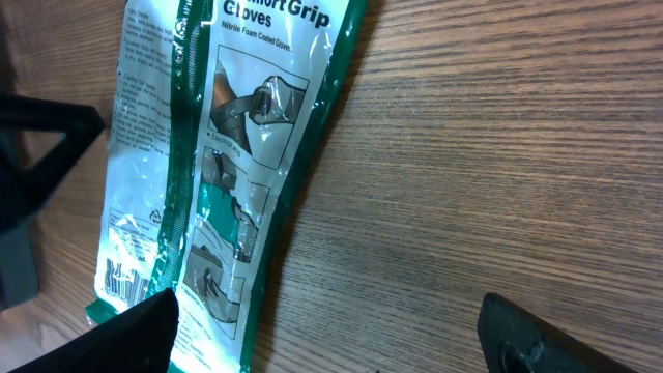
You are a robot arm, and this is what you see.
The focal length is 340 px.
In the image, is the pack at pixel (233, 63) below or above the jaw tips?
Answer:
above
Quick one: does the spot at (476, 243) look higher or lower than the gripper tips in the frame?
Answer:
higher
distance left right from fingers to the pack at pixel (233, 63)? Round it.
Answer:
0.04 meters left
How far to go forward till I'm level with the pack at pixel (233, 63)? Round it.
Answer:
0.08 meters
